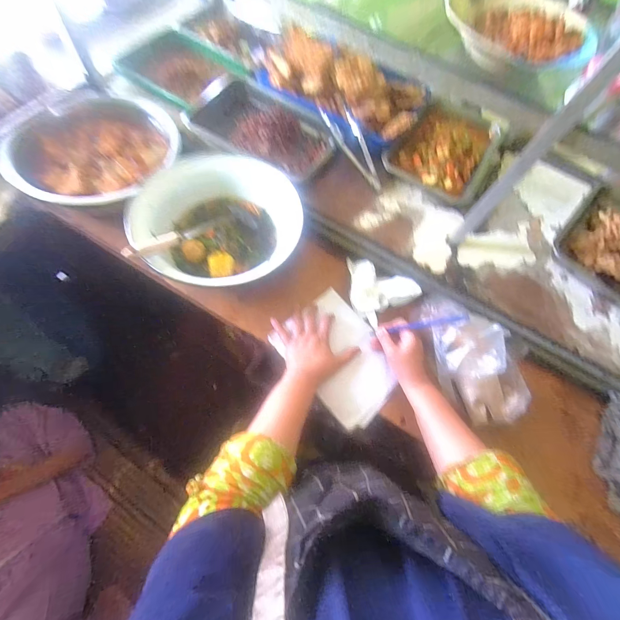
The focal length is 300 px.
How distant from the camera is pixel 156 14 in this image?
0.746 metres

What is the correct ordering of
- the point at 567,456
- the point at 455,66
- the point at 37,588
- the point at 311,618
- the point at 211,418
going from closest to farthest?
the point at 311,618 → the point at 455,66 → the point at 567,456 → the point at 37,588 → the point at 211,418

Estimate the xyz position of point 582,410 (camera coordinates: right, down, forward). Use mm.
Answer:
(486, 179, 531)

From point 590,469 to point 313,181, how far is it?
715 millimetres

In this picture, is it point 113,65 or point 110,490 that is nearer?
point 113,65

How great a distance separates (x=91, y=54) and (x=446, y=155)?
2.604ft

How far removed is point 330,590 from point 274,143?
0.687 meters

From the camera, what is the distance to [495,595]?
0.198 meters

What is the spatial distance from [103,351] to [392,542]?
104.2cm

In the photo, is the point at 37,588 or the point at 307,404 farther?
the point at 37,588

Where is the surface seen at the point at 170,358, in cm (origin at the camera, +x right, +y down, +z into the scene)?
(-51.2, 17.9, 109.3)

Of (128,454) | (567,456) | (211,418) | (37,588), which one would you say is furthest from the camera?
(211,418)

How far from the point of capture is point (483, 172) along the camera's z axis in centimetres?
66.6

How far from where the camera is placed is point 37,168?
1.715 feet

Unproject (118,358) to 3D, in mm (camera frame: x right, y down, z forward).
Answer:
(-641, 162, 997)

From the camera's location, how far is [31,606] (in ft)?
1.778

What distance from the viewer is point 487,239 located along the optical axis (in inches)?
24.54

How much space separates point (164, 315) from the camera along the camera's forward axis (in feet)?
3.465

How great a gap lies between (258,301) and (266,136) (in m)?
0.346

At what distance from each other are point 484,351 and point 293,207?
423 millimetres

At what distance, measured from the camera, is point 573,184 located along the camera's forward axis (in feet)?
2.232

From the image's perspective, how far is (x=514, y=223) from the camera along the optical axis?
652 millimetres

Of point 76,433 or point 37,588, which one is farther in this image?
point 76,433
